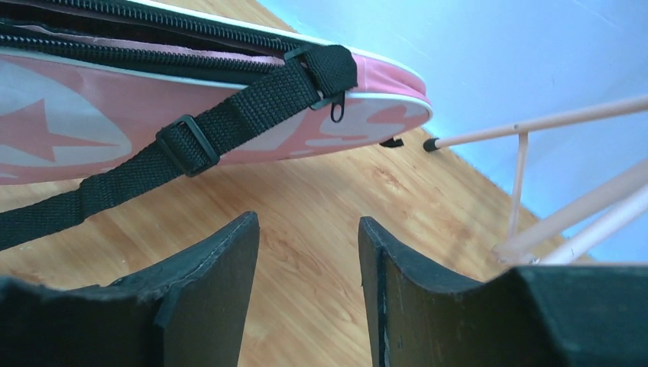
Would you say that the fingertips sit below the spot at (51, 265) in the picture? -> no
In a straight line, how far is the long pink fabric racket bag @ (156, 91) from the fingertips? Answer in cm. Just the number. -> 9.1
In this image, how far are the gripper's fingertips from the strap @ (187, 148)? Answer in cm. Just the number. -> 6.2
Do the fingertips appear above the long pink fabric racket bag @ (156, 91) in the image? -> no
